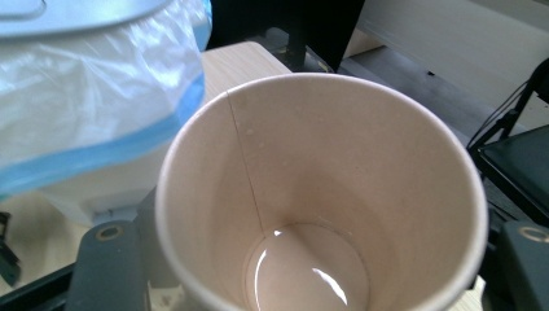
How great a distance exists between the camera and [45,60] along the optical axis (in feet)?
0.51

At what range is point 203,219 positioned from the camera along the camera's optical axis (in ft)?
0.31

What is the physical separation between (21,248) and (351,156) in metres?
0.38

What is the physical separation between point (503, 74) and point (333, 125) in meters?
1.45

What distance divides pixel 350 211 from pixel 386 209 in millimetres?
35

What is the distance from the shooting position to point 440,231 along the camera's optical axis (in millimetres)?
79

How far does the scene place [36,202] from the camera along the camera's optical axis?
1.135 feet

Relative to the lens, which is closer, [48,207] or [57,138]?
[57,138]

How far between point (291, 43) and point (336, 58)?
0.37 metres

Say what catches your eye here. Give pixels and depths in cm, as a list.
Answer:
- paper cup (324, 195): 15.8 cm
- plastic bin liner (83, 91): 17.1 cm

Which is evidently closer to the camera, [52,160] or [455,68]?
[52,160]

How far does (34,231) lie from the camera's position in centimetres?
32.2

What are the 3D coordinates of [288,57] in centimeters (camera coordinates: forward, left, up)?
(177.2, -9.3, 62.0)

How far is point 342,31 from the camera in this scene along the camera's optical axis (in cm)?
133.2

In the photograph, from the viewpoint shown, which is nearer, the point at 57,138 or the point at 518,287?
the point at 518,287

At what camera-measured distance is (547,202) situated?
703 millimetres

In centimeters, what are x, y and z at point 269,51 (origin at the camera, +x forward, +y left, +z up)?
(176.9, 2.2, 66.0)

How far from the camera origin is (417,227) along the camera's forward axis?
9.2 cm
